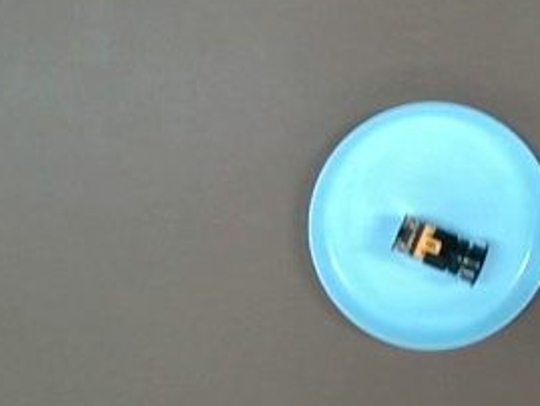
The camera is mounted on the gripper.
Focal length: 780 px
Query: Report the depth value at the spot at pixel [392, 115]. Give it in centimeters. A rough figure will do.
Result: 58
Query: How long would a straight line from the spot at pixel [392, 115] to the spot at pixel [470, 326] be in centimeters? A rough figure will do.
Result: 17
Query: Camera distance of the spot at pixel [209, 330] in centimeters? A rough figure will do.
Result: 63
Query: camera to the spot at pixel [3, 65] distance pls
Give it in centimeters. A rough figure will do.
Result: 63
Query: What's the distance to the spot at pixel [306, 222] from the camera position in centimeters? A rough figure will do.
Result: 61
Query: Depth of the spot at pixel [85, 19] from the viewer in centimeters? A rough figure will do.
Result: 62
